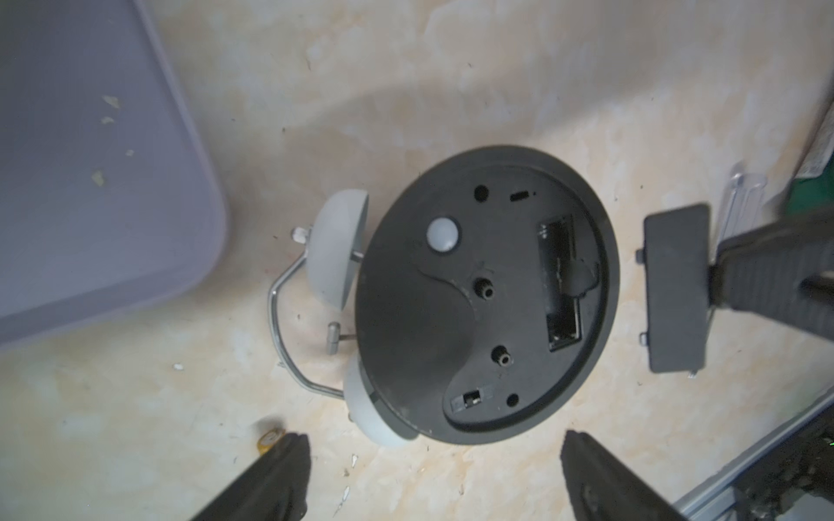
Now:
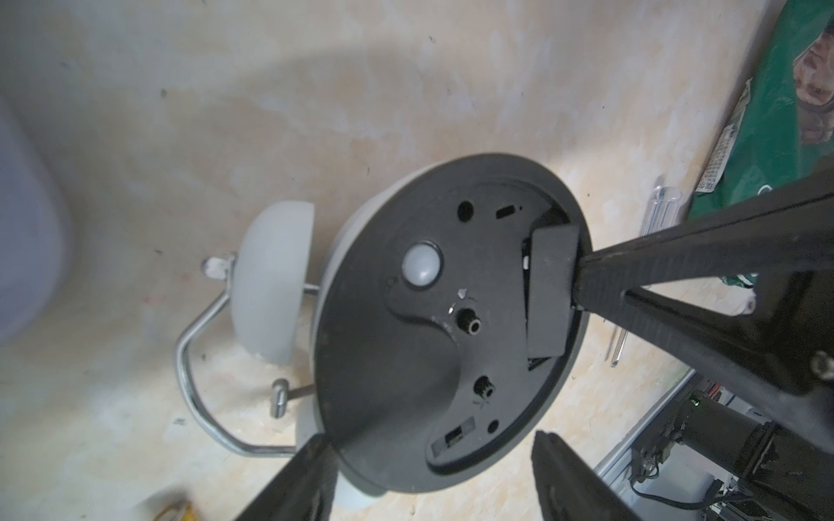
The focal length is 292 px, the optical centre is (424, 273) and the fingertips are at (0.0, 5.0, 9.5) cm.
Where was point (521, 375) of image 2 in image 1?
[542, 354]
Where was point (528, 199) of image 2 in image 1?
[542, 186]
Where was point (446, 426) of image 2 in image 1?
[464, 385]
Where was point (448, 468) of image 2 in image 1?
[467, 427]
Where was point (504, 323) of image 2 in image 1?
[522, 298]
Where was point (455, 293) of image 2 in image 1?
[473, 263]
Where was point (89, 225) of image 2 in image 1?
[239, 219]
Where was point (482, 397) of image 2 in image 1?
[499, 365]
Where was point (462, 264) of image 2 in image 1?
[479, 238]
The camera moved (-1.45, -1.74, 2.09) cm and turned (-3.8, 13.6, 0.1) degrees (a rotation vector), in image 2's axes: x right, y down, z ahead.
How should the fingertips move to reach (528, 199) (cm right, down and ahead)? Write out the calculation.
Match in image 1: (542, 186)
Lens distortion: small
Without the rotation = (542, 186) rotated by (3.8, -13.6, -0.1) degrees = (469, 171)
Parallax in x = 469 - 528 = -59 px
Pixels from centre = 469 - 424 = 45 px
Depth = (focal length · move right - pixels from centre · move ahead) / parallax = (292 · (-1.45) - 45 · 2.09) / (-59) = (-423.4 - 94.05) / (-59) = -517.45 / (-59) = 8.8 cm
Right of the camera = (x - centre x) · depth / focal length = (528 - 424) · 8.8 / 292 = 3.1 cm
Down from the camera = (y - centre y) · depth / focal length = (199 - 273) · 8.8 / 292 = -2.2 cm
Offset = (right, down, depth) - fingertips = (3.1, -2.2, 8.8) - (0.0, 5.0, 9.5) = (3.1, -7.2, -0.7) cm
Would the fingertips close on that exact spot? no
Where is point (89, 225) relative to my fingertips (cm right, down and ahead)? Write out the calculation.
Match in image 1: (239, 219)
Lens distortion: small
Without the rotation = (239, 219) rotated by (3.8, -13.6, -0.1) degrees = (117, 185)
Parallax in y = 185 - 225 = -40 px
Pixels from centre = 185 - 273 = -88 px
Depth = (focal length · move down - pixels from centre · move ahead) / parallax = (292 · (-1.74) - (-88) · 2.09) / (-40) = (-508.08 - (-183.92)) / (-40) = -324.16 / (-40) = 8.1 cm
Right of the camera = (x - centre x) · depth / focal length = (89 - 424) · 8.1 / 292 = -9.3 cm
Down from the camera = (y - centre y) · depth / focal length = (225 - 273) · 8.1 / 292 = -1.3 cm
Offset = (right, down, depth) - fingertips = (-9.3, -1.3, 8.1) - (0.0, 5.0, 9.5) = (-9.3, -6.3, -1.4) cm
Would the fingertips close on that exact spot? no
